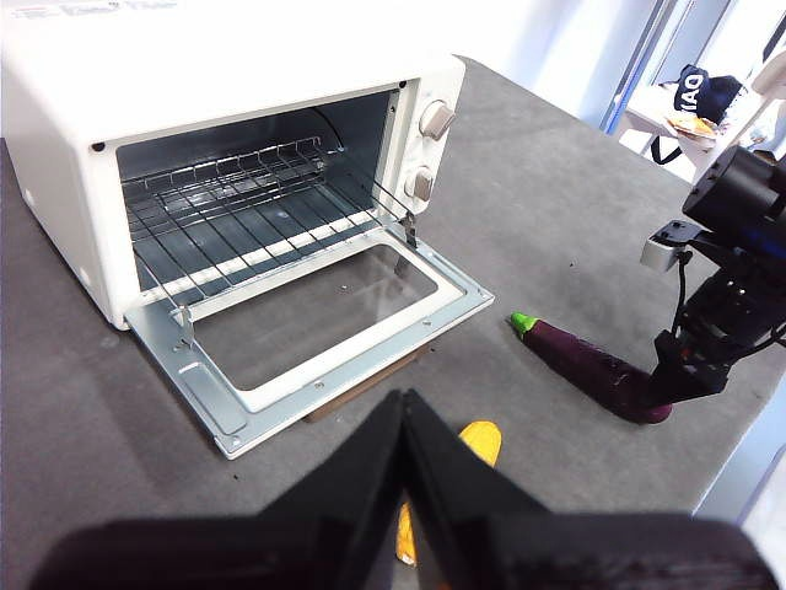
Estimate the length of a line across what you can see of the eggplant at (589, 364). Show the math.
Physical span ≈ 4.3 cm
Endpoints: (578, 388), (598, 348)
Apparent span = √((598 − 578)² + (388 − 348)²) = 45 px
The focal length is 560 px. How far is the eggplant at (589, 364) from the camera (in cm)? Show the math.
Distance = focal length × physical span / apparent span = 560 × 4.3 / 45 = 53.5 cm
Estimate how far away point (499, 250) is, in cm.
68.4
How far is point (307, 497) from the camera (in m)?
0.08
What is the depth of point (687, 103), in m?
1.93
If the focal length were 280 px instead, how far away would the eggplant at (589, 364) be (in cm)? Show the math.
Distance = focal length × physical span / apparent span = 280 × 4.3 / 45 = 26.8 cm
